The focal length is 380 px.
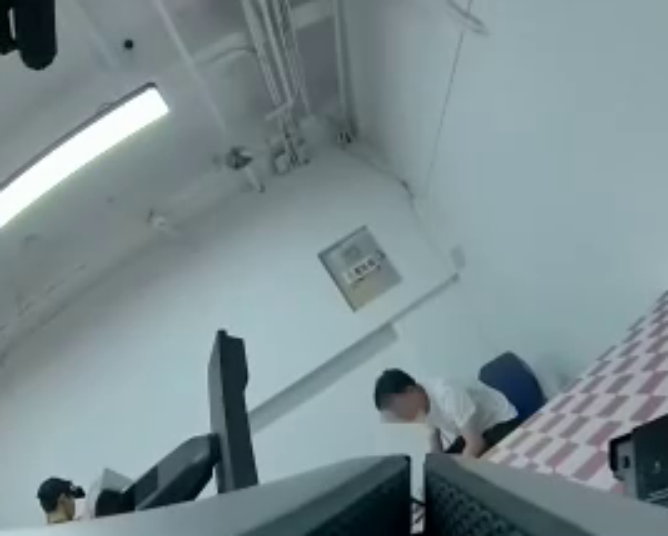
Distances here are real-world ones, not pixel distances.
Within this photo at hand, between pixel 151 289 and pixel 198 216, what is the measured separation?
71.6cm

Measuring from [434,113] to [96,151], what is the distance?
5.989 feet

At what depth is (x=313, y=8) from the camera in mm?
2138

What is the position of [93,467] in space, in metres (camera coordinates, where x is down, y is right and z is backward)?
(1.584, -2.016, -2.743)

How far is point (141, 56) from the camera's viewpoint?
6.674 feet

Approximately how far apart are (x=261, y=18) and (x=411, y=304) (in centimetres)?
218.7

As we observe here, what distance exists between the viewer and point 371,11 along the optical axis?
1933 millimetres

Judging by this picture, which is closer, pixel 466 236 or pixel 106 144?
pixel 106 144

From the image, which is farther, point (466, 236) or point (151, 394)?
point (151, 394)

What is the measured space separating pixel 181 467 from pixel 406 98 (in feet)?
7.68

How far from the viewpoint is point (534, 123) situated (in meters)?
1.34

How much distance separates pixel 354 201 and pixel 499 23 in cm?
202.1

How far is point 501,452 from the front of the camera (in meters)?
0.97

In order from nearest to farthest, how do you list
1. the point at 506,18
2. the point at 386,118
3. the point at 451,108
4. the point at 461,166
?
the point at 506,18
the point at 451,108
the point at 461,166
the point at 386,118

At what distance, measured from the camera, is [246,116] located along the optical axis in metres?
2.71

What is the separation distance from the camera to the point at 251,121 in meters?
2.77

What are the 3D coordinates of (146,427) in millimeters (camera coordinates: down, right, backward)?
(1221, -1501, -2797)

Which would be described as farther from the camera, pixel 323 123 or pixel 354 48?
pixel 323 123

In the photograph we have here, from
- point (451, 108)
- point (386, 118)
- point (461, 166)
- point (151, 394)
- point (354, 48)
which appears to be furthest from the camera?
point (151, 394)

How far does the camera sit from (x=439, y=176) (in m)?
2.41

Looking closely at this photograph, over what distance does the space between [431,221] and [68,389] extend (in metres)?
3.32

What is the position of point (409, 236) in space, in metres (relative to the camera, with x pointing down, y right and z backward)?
(-0.255, 0.601, -3.008)

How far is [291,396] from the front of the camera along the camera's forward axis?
2786 mm
